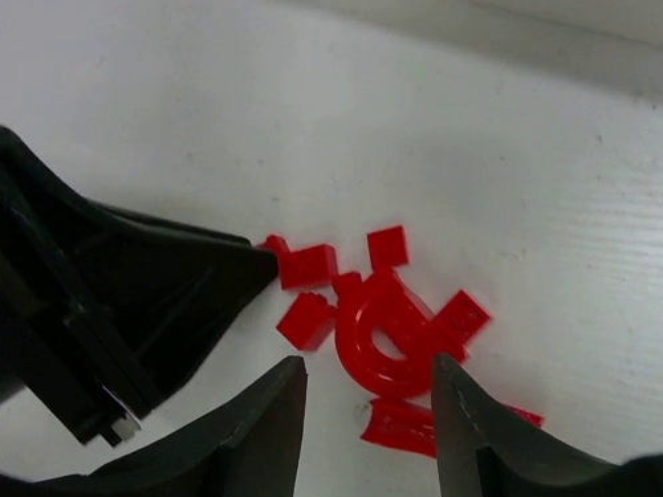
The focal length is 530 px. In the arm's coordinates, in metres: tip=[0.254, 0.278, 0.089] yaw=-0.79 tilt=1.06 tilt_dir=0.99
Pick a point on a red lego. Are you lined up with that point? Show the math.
Red lego: pixel (308, 321)
Going straight down, the gripper lands at: (434, 368)
Error right in the picture ≈ -0.049 m
Error up in the picture ≈ 0.020 m
Picture right, in the arm's axes = (cos(yaw), sin(yaw)) = (cos(-0.79), sin(-0.79)) = (0.704, -0.710)
Picture up, in the arm's axes = (-sin(yaw), cos(yaw)) = (0.710, 0.704)
Move = error right × picture right + error up × picture up = -0.049 × (0.704, -0.710) + 0.020 × (0.710, 0.704) = (-0.020, 0.049) m
New position = tip + move = (0.254, 0.278) + (-0.020, 0.049) = (0.234, 0.327) m
Distance to move = √((-0.020)² + 0.049²) = 0.053 m
Lined up (within 0.02 m)? 0.053 ≥ 0.02, so no
